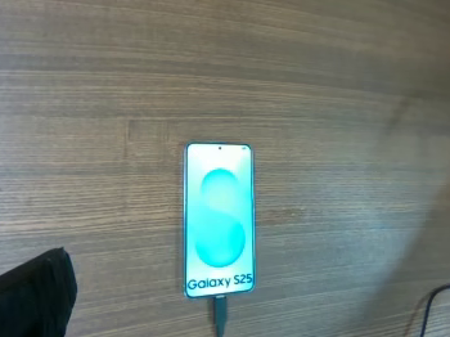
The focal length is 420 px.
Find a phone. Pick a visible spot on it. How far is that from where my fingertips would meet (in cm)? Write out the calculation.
Where the fingertips would meet: pixel (278, 272), depth ≈ 9.5 cm
Phone: pixel (220, 215), depth ≈ 40.9 cm
Forward = object depth − fingertip depth = 40.9 − 9.5 = 31.4 cm
Right of the fingertips ≈ -6.0 cm
Down from the fingertips ≈ 5.5 cm
Distance = √(forward² + right² + down²) = √(31.4² + (-6.0)² + 5.5²) = 32.4 cm
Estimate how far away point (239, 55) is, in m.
0.46
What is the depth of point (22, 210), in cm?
33.9
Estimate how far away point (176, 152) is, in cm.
40.5
